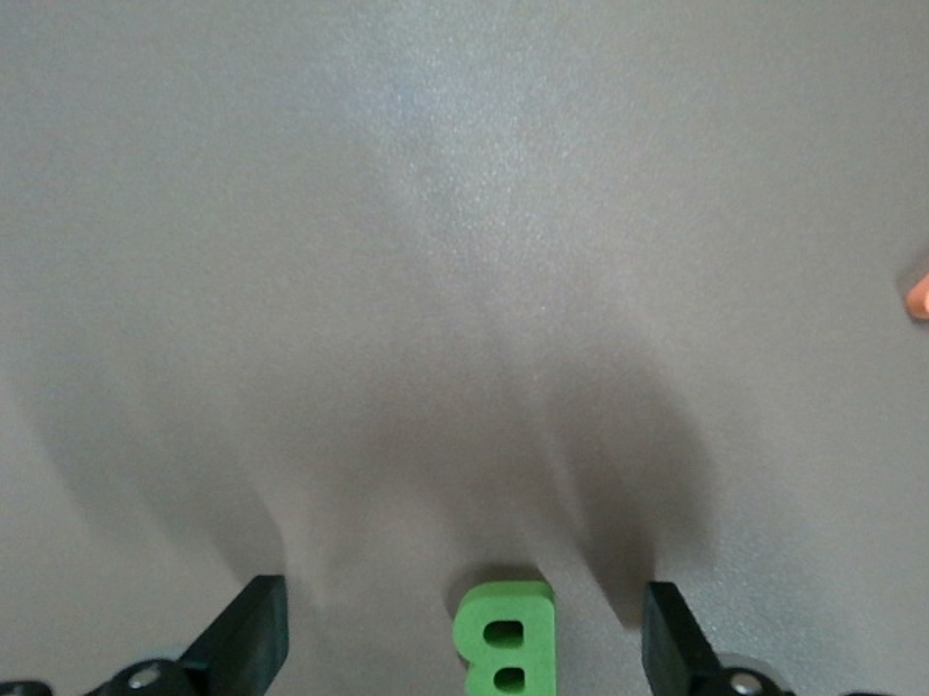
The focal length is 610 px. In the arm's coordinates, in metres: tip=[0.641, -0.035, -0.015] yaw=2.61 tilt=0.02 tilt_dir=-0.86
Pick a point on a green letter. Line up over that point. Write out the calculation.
Green letter: at (505, 620)
Going straight down, the gripper lands at: (466, 609)
Gap right in the image ≈ 0.010 m
Gap up in the image ≈ 0.004 m
Image right, in the arm's axes = (cos(yaw), sin(yaw)) = (cos(2.61), sin(2.61)) = (-0.862, 0.507)
Image up, in the arm's axes = (-sin(yaw), cos(yaw)) = (-0.507, -0.862)
Move = gap right * image right + gap up * image up = 0.010 * (-0.862, 0.507) + 0.004 * (-0.507, -0.862) = (-0.011, 0.002) m
New position = tip + move = (0.641, -0.035) + (-0.011, 0.002) = (0.630, -0.033) m
Length of the move = sqrt((-0.011)^2 + 0.002^2) = 0.011 m
Lined up to begin with (within 0.02 m)? 0.011 < 0.02, so yes
